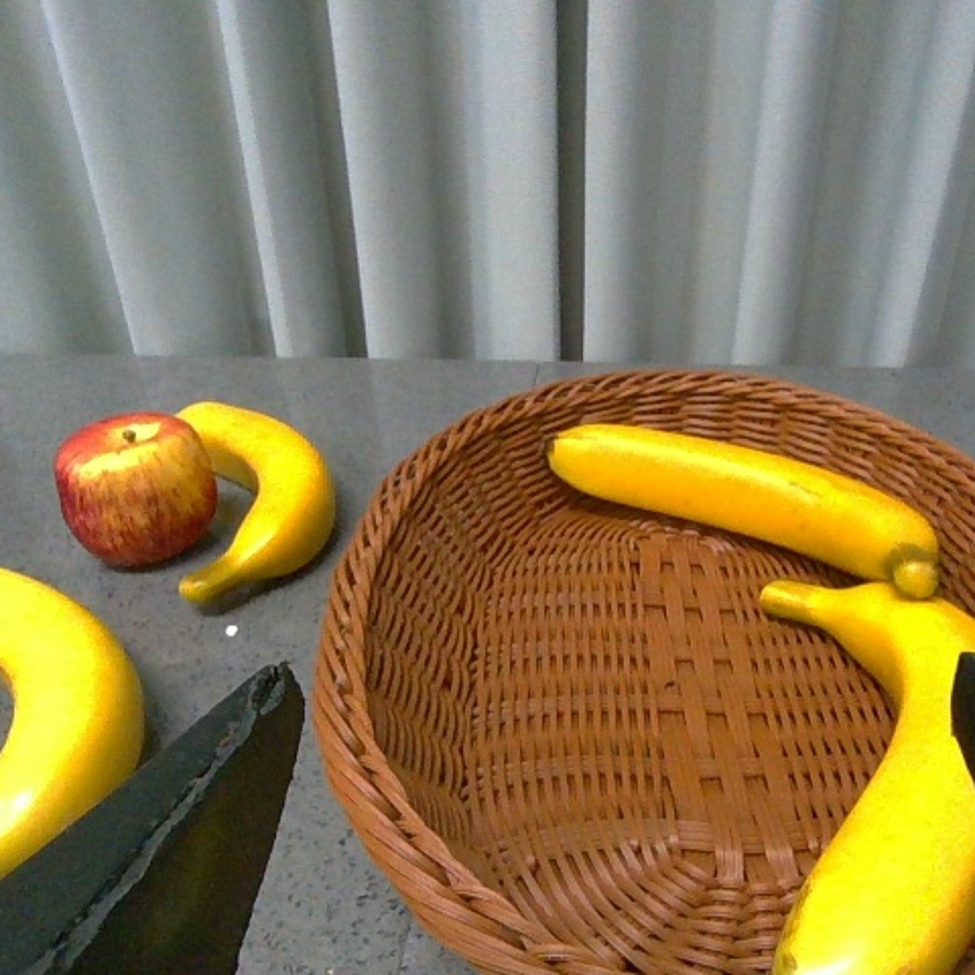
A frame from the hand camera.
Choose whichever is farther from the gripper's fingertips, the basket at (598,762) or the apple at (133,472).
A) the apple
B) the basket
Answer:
A) the apple
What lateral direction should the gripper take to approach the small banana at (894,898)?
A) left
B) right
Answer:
B) right
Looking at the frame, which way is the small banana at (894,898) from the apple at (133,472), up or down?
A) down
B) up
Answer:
A) down
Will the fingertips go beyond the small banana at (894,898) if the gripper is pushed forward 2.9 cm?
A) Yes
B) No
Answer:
B) No
